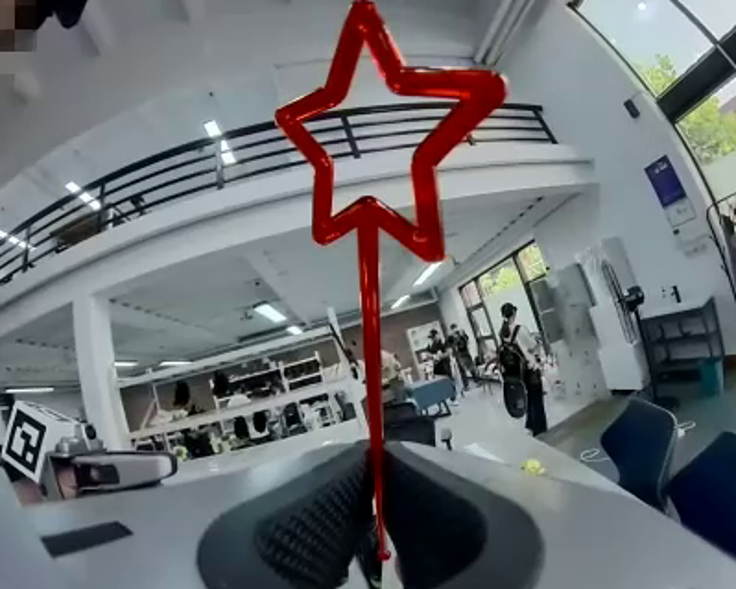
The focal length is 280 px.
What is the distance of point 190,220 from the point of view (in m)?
2.222

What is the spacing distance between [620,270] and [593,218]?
0.873 m

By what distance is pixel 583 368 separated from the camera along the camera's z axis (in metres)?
3.405

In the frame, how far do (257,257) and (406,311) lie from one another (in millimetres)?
4326

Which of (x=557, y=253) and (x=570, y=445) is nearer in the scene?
(x=570, y=445)

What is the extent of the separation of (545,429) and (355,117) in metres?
4.742

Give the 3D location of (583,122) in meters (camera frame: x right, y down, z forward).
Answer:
(2.961, -2.395, 2.914)

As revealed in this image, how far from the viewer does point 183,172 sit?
2741mm

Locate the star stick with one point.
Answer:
[371,305]

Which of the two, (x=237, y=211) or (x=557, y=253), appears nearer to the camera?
(x=237, y=211)

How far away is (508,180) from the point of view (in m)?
2.815

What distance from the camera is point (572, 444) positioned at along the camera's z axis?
90.99 inches

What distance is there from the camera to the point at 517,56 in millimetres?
3490

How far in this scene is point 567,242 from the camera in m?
3.836

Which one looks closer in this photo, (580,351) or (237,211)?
(237,211)

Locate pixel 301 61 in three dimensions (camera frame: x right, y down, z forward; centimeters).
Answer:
(-101.4, -351.4, 346.7)

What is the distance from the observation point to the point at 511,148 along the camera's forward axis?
111.09 inches

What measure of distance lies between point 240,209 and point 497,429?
4.592 meters
